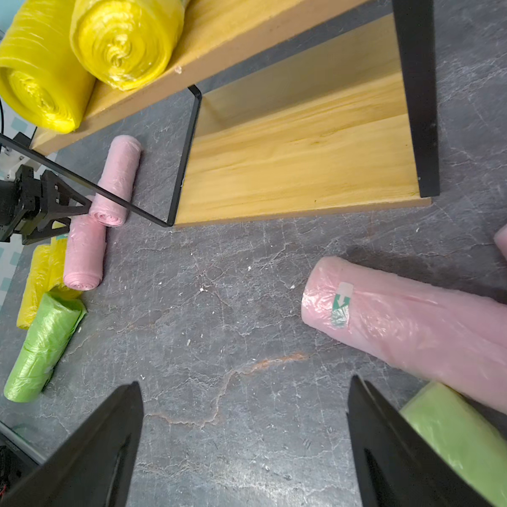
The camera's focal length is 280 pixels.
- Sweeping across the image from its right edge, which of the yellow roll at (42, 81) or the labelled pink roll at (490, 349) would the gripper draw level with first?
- The labelled pink roll.
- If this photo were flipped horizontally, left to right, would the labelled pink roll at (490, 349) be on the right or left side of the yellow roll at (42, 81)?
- Left.
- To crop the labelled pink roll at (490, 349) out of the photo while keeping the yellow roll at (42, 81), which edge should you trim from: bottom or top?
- Bottom.
